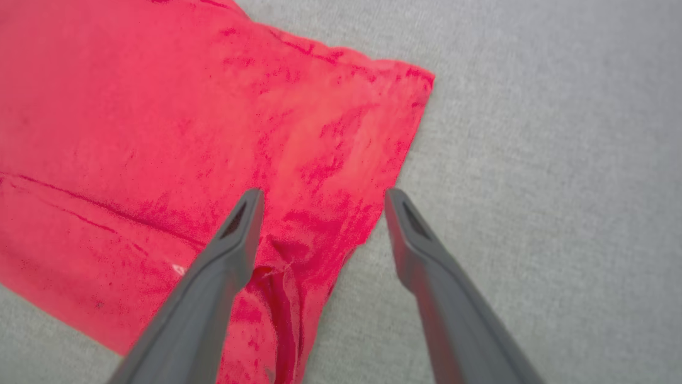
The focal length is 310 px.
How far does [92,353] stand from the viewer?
0.553 ft

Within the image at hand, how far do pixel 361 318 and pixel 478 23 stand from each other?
8.77 inches

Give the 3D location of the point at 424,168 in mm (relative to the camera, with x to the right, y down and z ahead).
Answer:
(51, -15, 194)

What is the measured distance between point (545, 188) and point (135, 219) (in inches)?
9.74

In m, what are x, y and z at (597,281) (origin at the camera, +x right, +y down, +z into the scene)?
(0.146, 0.051, 0.183)

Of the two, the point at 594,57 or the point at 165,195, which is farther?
the point at 594,57

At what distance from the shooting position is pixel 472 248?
7.21 inches

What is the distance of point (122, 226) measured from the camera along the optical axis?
167 millimetres

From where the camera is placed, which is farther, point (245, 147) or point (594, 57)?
point (594, 57)

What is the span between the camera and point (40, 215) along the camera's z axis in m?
0.170

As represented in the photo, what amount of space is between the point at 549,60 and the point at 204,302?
26.6 cm

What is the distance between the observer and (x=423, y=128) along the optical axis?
201mm

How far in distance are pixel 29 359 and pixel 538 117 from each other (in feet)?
1.163

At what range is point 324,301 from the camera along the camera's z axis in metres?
0.173

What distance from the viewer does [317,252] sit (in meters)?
0.175

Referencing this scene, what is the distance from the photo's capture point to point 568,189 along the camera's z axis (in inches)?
7.72

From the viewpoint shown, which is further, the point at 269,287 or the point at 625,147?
the point at 625,147

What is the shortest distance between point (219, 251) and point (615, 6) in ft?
1.154

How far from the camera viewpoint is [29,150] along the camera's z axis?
0.616 feet

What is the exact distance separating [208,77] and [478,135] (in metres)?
0.182

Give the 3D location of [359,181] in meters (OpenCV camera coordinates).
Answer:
(0.011, -0.006, 0.186)
